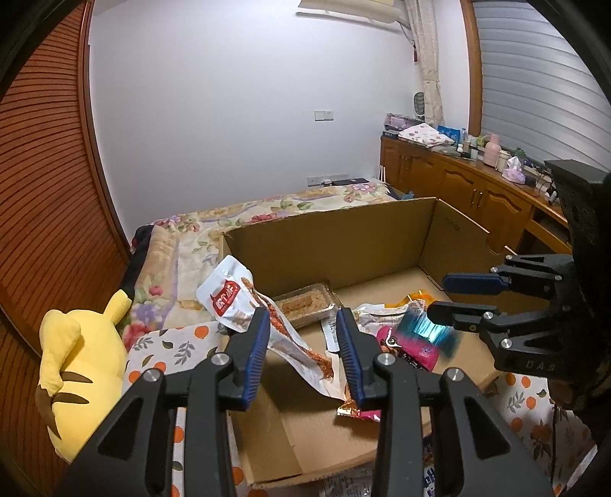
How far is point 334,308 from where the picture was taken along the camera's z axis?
0.277 m

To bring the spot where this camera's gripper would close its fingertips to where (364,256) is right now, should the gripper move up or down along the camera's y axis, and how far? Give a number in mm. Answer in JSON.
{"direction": "up", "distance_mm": 31}

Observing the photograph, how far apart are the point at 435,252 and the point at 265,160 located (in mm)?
1771

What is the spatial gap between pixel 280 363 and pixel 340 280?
5.64 inches

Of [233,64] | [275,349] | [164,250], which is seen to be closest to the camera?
[275,349]

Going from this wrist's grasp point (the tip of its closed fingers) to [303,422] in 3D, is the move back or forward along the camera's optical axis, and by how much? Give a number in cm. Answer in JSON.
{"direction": "forward", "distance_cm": 5.5}

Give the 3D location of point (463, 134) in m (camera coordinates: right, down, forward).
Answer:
(1.278, -0.954, 1.380)

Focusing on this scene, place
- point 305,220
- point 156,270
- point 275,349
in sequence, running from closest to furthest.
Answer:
point 275,349
point 305,220
point 156,270

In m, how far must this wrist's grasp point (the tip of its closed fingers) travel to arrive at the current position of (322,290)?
0.169

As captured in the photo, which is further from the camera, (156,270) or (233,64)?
(233,64)

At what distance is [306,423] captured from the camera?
184 millimetres

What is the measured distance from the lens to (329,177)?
2090mm

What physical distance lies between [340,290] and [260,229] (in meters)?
0.151

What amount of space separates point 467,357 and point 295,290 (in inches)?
9.72

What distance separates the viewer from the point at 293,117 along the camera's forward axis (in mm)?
1683

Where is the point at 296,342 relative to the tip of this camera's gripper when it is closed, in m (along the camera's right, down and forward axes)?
(-0.007, 0.045, 0.071)

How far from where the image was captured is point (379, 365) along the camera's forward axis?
73mm

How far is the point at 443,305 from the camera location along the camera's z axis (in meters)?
0.141

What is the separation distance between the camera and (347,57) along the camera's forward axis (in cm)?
145.1

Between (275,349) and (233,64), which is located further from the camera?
(233,64)

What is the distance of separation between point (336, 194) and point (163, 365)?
1.228 m

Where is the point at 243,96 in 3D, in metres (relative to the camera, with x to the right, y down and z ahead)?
(-0.467, -1.204, 1.463)

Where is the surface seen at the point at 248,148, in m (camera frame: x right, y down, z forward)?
(-0.446, -0.846, 1.727)

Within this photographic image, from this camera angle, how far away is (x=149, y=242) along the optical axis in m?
0.806

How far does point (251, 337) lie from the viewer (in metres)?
0.094

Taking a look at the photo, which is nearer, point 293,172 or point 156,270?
point 156,270

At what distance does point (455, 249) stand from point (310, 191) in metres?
1.126
